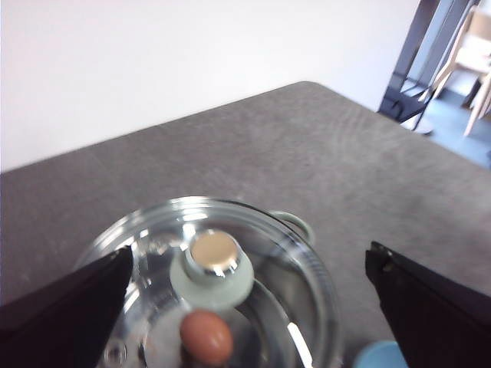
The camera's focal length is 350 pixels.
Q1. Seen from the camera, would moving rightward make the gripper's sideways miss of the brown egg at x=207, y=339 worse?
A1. yes

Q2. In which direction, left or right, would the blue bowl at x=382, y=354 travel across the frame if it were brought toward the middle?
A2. left

